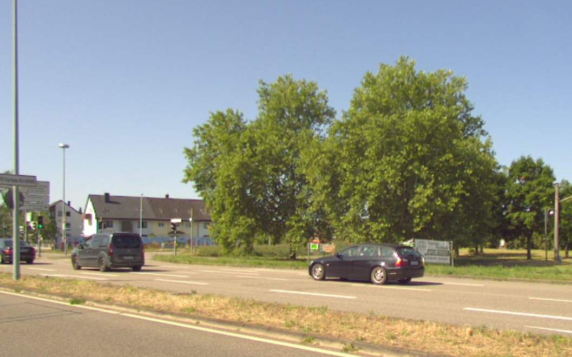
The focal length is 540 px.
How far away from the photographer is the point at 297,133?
4984 centimetres

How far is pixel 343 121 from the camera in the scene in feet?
124

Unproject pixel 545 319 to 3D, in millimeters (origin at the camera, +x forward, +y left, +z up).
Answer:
(9105, -4613, -2420)

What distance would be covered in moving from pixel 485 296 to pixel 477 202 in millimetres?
25866

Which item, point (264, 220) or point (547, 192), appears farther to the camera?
point (547, 192)

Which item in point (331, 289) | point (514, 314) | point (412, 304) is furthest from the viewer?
point (331, 289)

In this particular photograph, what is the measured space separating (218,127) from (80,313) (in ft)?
129

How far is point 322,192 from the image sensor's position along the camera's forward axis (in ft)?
130

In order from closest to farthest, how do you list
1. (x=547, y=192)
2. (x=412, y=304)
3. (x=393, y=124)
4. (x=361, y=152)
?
(x=412, y=304), (x=393, y=124), (x=361, y=152), (x=547, y=192)

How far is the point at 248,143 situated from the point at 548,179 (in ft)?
98.1

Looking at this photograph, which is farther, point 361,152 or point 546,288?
point 361,152

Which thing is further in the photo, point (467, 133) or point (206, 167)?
point (206, 167)

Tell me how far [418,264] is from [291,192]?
32069 mm

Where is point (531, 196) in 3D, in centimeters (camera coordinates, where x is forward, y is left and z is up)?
(5019, -2361, -159)

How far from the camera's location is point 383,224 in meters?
36.3

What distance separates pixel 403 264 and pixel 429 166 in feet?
66.7

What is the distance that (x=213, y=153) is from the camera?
51.4 meters

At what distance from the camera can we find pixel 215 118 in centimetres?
4860

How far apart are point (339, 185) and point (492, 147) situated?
10957 millimetres

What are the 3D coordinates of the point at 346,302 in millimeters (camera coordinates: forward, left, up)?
(11938, -1361, -2713)

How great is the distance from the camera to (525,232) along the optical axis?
54173 millimetres

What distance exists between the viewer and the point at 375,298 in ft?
42.8

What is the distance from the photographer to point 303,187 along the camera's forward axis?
150 feet
